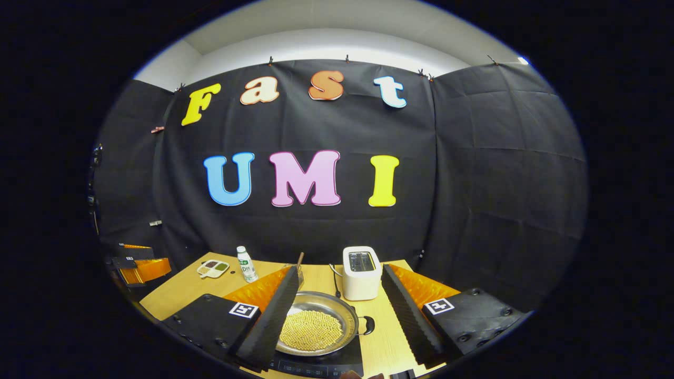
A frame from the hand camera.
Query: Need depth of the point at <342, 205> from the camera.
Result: 938 millimetres
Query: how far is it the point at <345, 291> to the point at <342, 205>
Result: 533 millimetres
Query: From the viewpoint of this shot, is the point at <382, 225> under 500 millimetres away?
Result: no
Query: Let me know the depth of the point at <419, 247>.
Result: 1016 millimetres
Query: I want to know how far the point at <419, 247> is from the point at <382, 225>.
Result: 358 millimetres
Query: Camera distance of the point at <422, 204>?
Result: 979 millimetres
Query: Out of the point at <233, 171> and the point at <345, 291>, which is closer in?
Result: the point at <345, 291>
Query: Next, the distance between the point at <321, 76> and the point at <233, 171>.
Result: 878 millimetres
